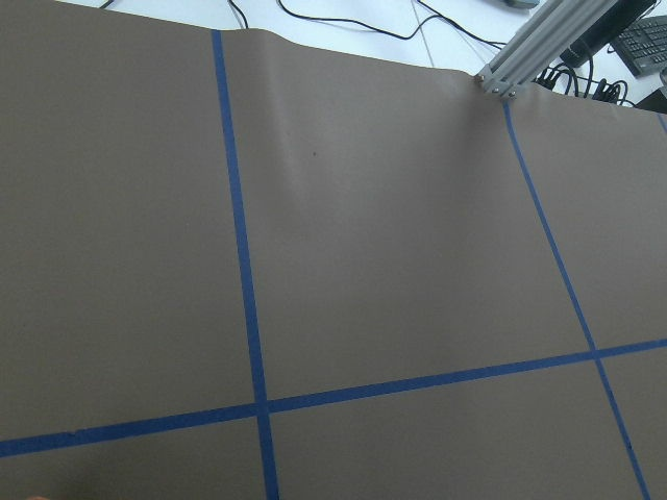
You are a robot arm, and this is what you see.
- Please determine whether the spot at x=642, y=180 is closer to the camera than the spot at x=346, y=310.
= no
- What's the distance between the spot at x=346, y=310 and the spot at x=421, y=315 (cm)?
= 8.3
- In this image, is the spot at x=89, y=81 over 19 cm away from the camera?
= yes
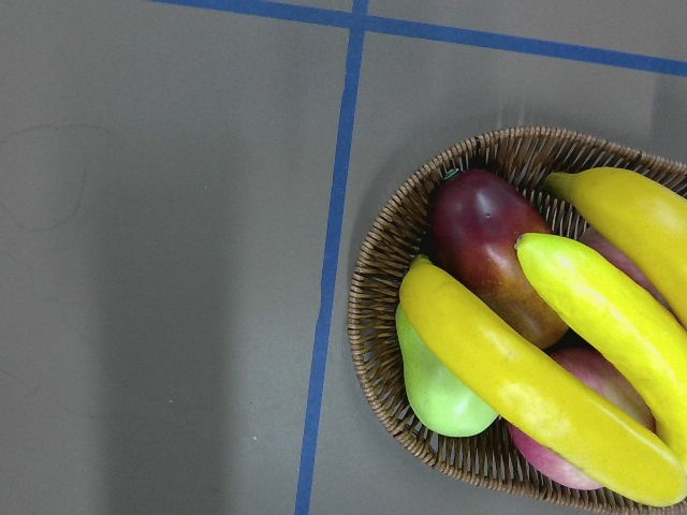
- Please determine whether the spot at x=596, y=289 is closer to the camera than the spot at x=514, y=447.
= yes
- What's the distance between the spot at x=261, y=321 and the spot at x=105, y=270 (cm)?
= 11.0
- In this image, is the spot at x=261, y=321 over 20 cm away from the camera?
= yes
